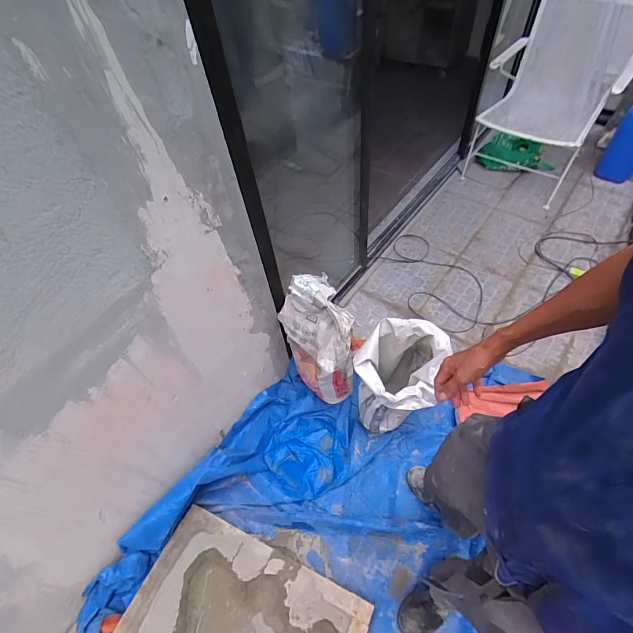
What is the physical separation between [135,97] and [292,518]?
1200 millimetres

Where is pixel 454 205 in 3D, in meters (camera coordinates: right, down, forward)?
(0.765, -0.607, 2.063)

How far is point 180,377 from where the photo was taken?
1.00 metres

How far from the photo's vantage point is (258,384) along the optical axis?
4.572 ft

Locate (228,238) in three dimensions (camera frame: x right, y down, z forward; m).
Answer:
(-0.217, -0.190, 0.920)

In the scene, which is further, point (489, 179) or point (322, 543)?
point (489, 179)

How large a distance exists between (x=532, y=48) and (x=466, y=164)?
2.039ft

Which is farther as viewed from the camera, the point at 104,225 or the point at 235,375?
the point at 235,375

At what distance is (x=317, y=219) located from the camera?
2.14 metres

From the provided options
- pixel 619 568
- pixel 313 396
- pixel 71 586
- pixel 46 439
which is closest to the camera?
pixel 619 568

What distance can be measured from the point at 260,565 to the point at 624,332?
1.19 metres

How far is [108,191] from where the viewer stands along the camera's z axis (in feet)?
2.11

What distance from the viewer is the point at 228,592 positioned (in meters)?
1.06

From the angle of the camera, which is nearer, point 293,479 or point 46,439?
point 46,439

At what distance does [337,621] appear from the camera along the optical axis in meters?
1.00

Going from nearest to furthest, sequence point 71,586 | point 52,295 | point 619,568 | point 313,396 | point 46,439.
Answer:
point 619,568 → point 52,295 → point 46,439 → point 71,586 → point 313,396

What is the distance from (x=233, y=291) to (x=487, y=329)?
1.13 meters

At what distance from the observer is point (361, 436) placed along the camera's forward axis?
52.87 inches

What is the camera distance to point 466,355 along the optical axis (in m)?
0.58

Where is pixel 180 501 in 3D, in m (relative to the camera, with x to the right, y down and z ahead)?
(-0.422, 0.574, 1.116)

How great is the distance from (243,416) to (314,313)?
537 mm

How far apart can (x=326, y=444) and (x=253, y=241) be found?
0.79 meters

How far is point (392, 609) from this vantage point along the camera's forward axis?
1.03 m
